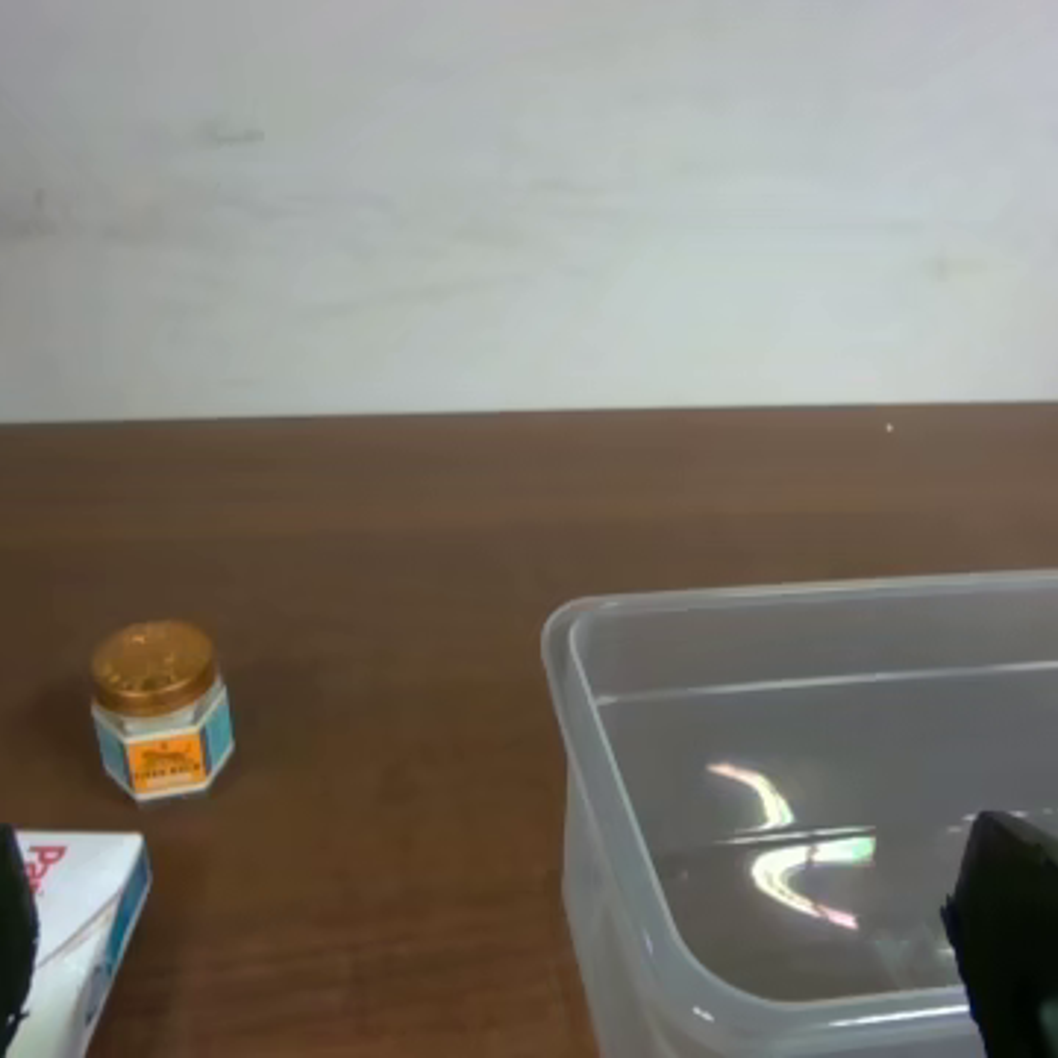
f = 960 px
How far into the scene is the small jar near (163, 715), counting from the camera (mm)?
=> Somewhere near 305 mm.
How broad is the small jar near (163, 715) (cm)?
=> My estimate is 4.1 cm.
